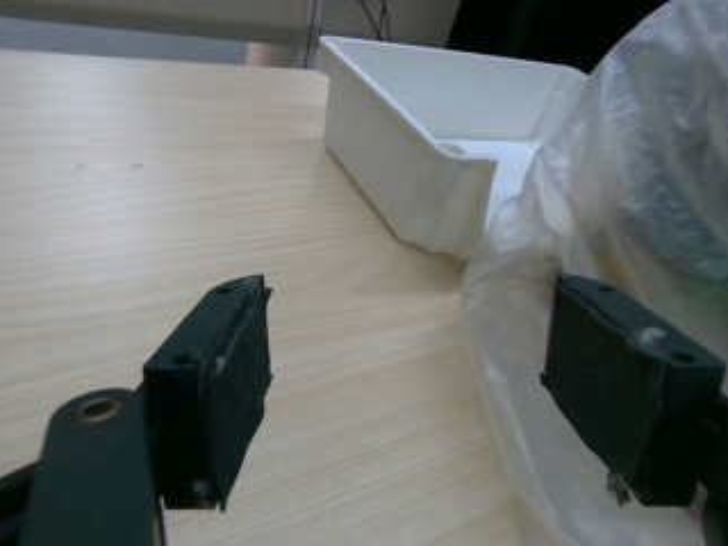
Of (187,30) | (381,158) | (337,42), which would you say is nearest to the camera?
(381,158)

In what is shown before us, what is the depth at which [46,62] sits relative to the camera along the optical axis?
42.3cm

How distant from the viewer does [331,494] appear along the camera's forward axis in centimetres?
19.1

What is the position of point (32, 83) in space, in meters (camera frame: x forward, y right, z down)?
(0.389, -0.262, -0.150)

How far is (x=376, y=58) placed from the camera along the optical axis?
409mm

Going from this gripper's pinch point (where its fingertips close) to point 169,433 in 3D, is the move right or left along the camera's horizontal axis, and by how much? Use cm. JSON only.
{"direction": "left", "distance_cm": 3.9}

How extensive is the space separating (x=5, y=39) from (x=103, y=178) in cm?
201.3

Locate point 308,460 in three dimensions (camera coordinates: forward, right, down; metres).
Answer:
(0.201, -0.023, 0.076)

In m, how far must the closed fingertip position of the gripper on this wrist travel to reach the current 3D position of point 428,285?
0.20

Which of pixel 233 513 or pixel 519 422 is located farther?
pixel 519 422

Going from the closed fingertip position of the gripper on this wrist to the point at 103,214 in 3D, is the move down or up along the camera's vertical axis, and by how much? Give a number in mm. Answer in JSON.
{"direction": "up", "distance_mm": 40}

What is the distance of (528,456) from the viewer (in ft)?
0.70

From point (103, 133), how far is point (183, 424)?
1.160ft

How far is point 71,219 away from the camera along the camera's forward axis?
0.28 m

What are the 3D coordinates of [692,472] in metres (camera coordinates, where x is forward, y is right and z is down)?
(0.070, 0.047, 0.029)

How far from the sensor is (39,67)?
0.41 meters

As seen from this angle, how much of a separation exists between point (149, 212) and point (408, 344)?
0.575ft

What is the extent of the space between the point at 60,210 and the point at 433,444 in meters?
0.24

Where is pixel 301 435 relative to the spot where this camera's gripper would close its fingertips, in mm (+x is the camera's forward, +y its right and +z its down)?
(96, -38, 62)

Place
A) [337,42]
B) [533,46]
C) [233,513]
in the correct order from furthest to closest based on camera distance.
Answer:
[533,46] > [337,42] > [233,513]

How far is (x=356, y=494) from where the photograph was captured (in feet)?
0.63

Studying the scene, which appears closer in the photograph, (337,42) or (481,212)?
(481,212)

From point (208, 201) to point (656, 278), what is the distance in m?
0.26

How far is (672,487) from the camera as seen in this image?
71mm

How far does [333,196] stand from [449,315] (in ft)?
0.43

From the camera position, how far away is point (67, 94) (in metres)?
0.39

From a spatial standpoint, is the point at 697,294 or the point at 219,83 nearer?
the point at 697,294
